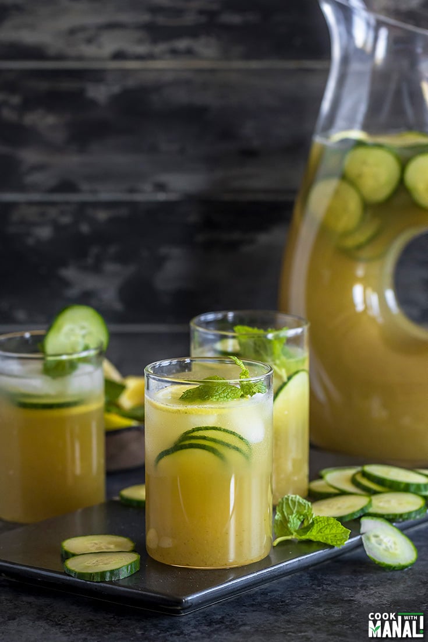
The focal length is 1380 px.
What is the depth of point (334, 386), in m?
0.93
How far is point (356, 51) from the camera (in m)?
0.93
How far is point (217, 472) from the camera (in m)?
0.68
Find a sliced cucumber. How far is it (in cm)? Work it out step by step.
Pixel: (102, 565)
Edges: (64, 568), (139, 564)
Span in pixels = √((139 − 64)² + (568 − 564)²) = 75 px
Real span ≈ 3.7 cm
Depth = focal length × real span / span in pixels = 1380 × 3.7 / 75 = 68.1 cm
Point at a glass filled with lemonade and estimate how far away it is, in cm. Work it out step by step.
Pixel: (208, 461)
Edges: (207, 359), (208, 567)
Span in pixels = √((208 − 207)² + (567 − 359)²) = 208 px
Real span ≈ 10.4 cm
Depth = focal length × real span / span in pixels = 1380 × 10.4 / 208 = 69.0 cm
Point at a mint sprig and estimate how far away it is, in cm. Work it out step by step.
Pixel: (224, 388)
Edges: (180, 397), (262, 381)
Span in pixels = √((262 − 180)² + (397 − 381)²) = 84 px
Real span ≈ 4.1 cm
Depth = focal length × real span / span in pixels = 1380 × 4.1 / 84 = 67.4 cm
